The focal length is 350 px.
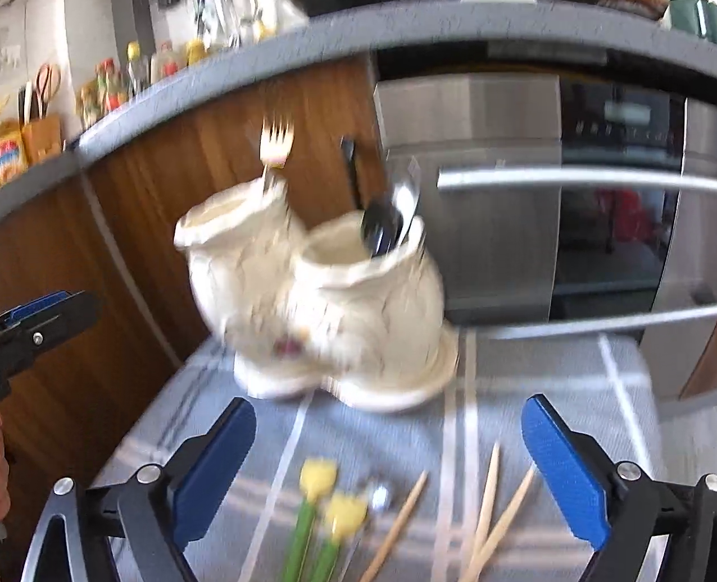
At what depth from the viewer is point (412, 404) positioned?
0.22 meters

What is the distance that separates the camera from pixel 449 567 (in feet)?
0.45

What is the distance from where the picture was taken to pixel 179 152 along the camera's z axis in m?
0.39

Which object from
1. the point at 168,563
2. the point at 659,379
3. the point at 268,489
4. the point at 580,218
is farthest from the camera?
the point at 659,379

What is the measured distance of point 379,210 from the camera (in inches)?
8.63

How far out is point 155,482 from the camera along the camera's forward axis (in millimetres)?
63

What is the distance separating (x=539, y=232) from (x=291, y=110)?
32.6 centimetres

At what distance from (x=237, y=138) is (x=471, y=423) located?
38.6 cm

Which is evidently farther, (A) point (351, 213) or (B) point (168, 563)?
(A) point (351, 213)

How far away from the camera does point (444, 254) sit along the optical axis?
419mm

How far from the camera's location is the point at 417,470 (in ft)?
0.64

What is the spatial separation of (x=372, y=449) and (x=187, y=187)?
0.40 metres

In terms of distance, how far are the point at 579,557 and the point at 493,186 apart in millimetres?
324

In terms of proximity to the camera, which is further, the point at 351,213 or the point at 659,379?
the point at 659,379

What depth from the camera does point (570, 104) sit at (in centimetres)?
28.5

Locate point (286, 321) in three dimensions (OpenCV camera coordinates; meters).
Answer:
(-0.045, 0.019, 0.214)

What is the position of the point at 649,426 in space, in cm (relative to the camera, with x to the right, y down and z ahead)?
(20.0, 9.2, 16.1)

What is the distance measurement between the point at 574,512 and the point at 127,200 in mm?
595

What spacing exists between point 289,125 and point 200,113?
12.2 centimetres

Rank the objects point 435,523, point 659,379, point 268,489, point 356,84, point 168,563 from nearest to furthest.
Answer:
1. point 168,563
2. point 435,523
3. point 268,489
4. point 356,84
5. point 659,379

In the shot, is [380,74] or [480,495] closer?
[480,495]

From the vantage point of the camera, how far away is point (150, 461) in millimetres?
235

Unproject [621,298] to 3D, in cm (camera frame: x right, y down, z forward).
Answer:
(39.0, 0.7, 40.7)
